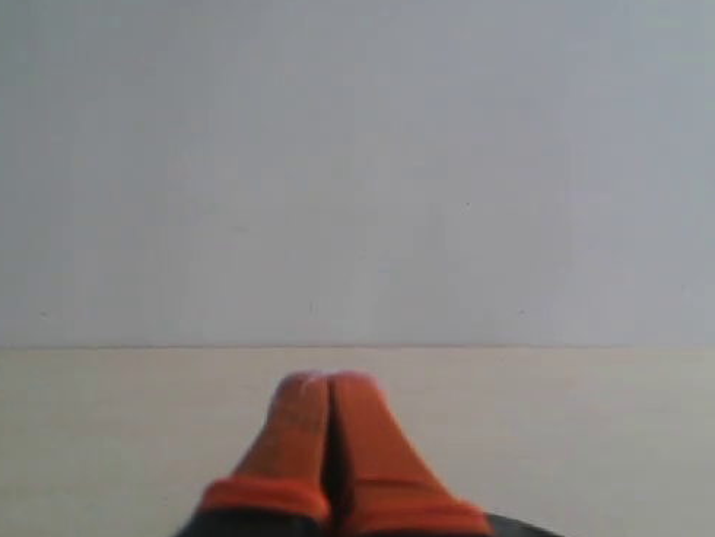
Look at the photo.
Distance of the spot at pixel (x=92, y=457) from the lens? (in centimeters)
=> approx. 51.5 cm
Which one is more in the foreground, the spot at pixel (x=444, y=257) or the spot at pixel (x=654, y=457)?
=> the spot at pixel (x=654, y=457)
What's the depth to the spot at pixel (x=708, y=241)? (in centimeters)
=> approx. 86.5 cm
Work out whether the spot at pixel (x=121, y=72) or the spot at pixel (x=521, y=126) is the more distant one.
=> the spot at pixel (x=521, y=126)
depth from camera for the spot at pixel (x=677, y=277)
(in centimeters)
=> approx. 86.9 cm
